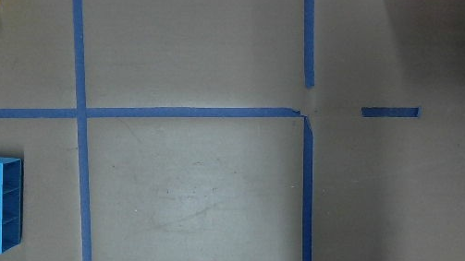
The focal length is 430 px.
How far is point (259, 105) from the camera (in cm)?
45.9
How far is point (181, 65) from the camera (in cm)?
45.4
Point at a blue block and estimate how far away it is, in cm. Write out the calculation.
Location: (1, 172)
Opposite edges: (1, 158), (1, 253)
Span in the image = 253 - 158 = 95 px
Physical span: about 9.9 cm
Depth = focal length * physical span / span in the image = 430 * 9.9 / 95 = 44.8 cm
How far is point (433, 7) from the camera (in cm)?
44.3
